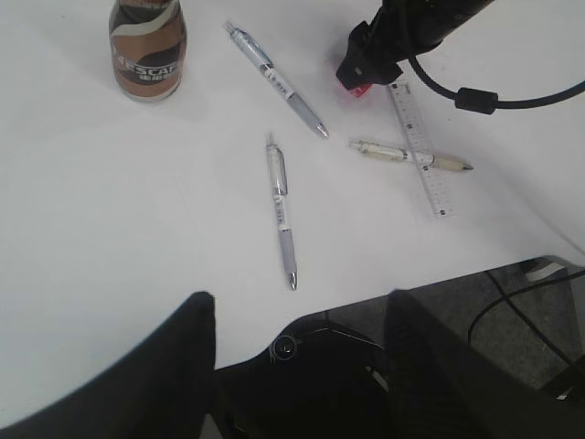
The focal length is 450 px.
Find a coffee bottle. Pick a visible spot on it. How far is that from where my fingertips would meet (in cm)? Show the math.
Where the fingertips would meet: at (302, 323), depth ≈ 12.0 cm
Coffee bottle: at (147, 27), depth ≈ 30.8 cm
Ahead = object depth - fingertip depth = 30.8 - 12.0 = 18.8 cm
Right of the fingertips ≈ -10.2 cm
Down from the fingertips ≈ -15.2 cm
Straight-line distance = √(ahead² + right² + down²) = √(18.8² + (-10.2)² + (-15.2)²) = 26.2 cm
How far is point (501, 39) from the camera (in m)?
0.565
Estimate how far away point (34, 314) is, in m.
0.343
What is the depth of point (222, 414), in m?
0.874
